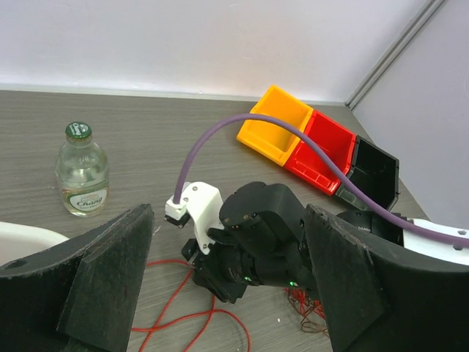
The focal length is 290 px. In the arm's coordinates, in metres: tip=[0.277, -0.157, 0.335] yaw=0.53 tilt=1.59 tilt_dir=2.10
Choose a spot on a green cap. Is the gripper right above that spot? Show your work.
Green cap: pixel (77, 130)
Going straight down, the gripper lands at: (153, 339)
Gap right in the picture ~ -0.138 m
Gap up in the picture ~ 0.177 m
Picture right, in the arm's axes = (cos(yaw), sin(yaw)) = (cos(0.53), sin(0.53)) = (0.863, 0.506)
Picture up, in the arm's axes = (-sin(yaw), cos(yaw)) = (-0.506, 0.863)
Move = gap right * picture right + gap up * picture up = -0.138 * (0.863, 0.506) + 0.177 * (-0.506, 0.863) = (-0.209, 0.083) m
Target = tip + move = (0.277, -0.157) + (-0.209, 0.083) = (0.068, -0.074) m
Length of the move = sqrt((-0.209)**2 + 0.083**2) = 0.225 m
Lined up (within 0.02 m)? 0.225 >= 0.02, so no
